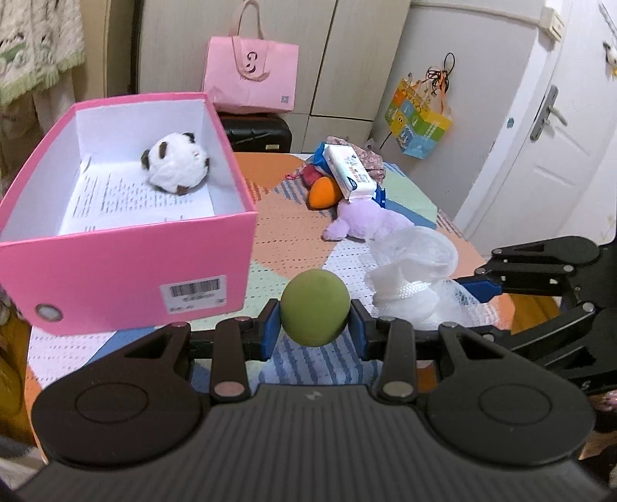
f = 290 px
| depth at the bed @ (277, 231) | 331 millimeters. |
| camera depth of pixel (346, 120) | 1220 millimeters. |
| pixel (378, 320) observed depth | 111 millimeters. |
